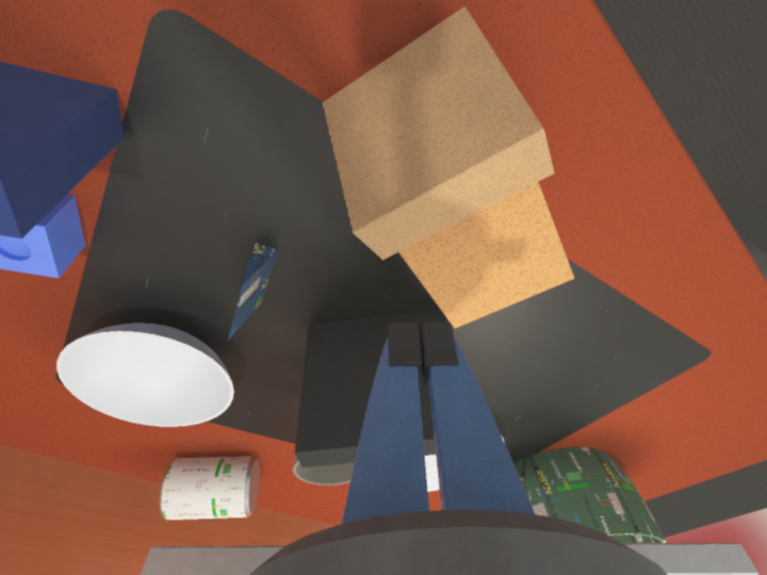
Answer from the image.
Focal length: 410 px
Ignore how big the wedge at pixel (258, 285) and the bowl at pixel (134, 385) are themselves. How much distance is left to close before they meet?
0.042m
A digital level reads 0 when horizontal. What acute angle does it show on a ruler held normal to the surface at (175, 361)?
90°
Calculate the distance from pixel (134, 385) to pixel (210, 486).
0.178m
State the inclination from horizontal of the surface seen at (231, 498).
44°
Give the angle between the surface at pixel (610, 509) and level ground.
88°
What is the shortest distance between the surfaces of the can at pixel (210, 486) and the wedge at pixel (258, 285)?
0.281m
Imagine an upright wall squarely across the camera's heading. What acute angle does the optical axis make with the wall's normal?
48°
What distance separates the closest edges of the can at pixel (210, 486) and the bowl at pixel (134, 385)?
0.128m
